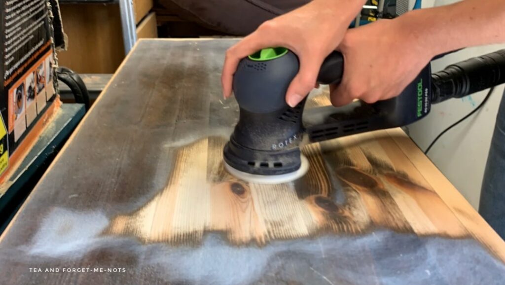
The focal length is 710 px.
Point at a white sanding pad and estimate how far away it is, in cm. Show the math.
Location: (270, 178)
Edge pixels: (230, 174), (308, 169)
Span in the image = √((308 - 230)² + (174 - 169)²) = 78 px
Actual span ≈ 8.0 cm
Distance = focal length · actual span / span in the image = 710 · 8.0 / 78 = 72.8 cm
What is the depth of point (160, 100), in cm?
91.6
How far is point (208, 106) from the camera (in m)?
0.904
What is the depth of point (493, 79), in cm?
80.5
